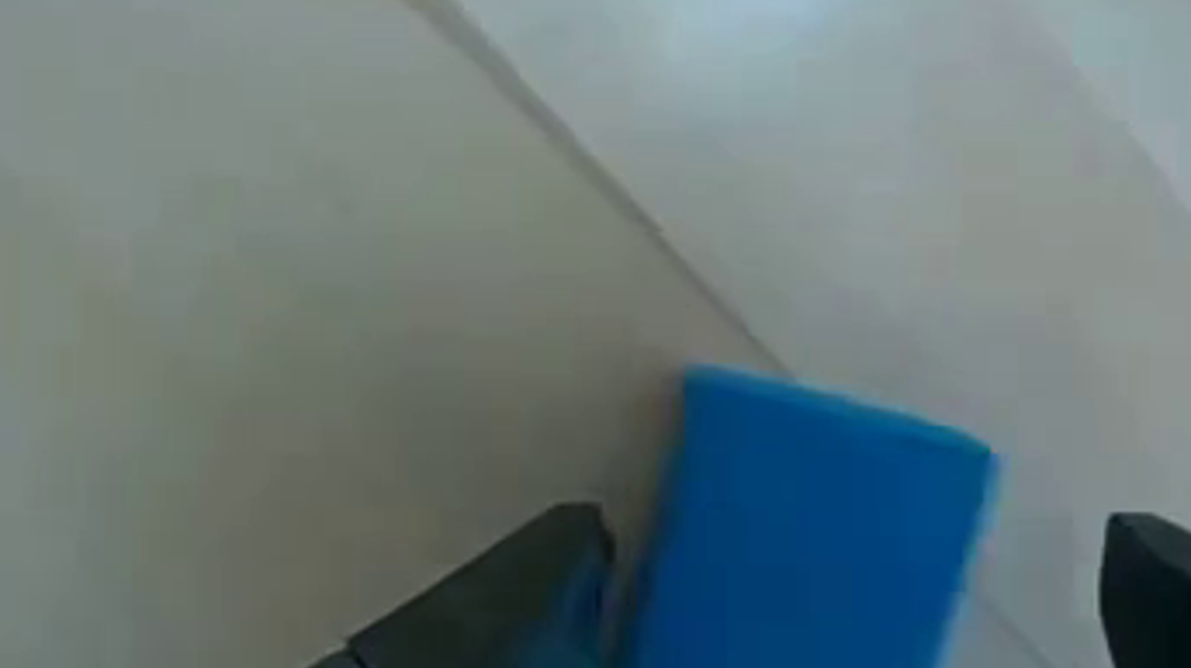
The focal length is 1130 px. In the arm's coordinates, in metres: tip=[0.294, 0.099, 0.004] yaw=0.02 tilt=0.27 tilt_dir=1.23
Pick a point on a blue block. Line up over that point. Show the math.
Blue block: at (822, 513)
Where the gripper would land: (865, 558)
Offset right in the picture ≈ -0.004 m
Offset up in the picture ≈ 0.005 m
Picture right, in the arm's axes = (cos(yaw), sin(yaw)) = (cos(0.02), sin(0.02)) = (1.000, 0.020)
Picture up, in the arm's axes = (-sin(yaw), cos(yaw)) = (-0.020, 1.000)
Move = offset right × picture right + offset up × picture up = -0.004 × (1.000, 0.020) + 0.005 × (-0.020, 1.000) = (-0.004, 0.005) m
New position = tip + move = (0.294, 0.099) + (-0.004, 0.005) = (0.290, 0.104) m
Length of the move = √((-0.004)² + 0.005²) = 0.006 m
Lined up already (within 0.02 m)? 0.006 < 0.02, so yes
